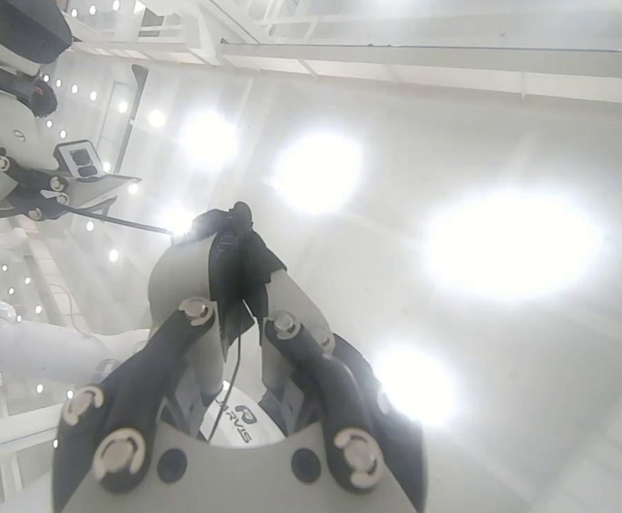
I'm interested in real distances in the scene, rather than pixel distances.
A straight line from point (159, 49) to point (487, 119) would be 4.24 meters long.
Point (416, 110) and point (286, 307) are 3.12 meters apart.
In this image, the depth of point (234, 229) is roughly 0.13 meters.
Of point (159, 49) and point (286, 307), nearest the camera position is point (286, 307).
Of point (487, 119) and point (252, 77), the more distant from the viewpoint is point (252, 77).
The photo places point (356, 502) at a depth of 0.07 meters.
From where the picture was taken, point (416, 110) is about 2.83 meters away.
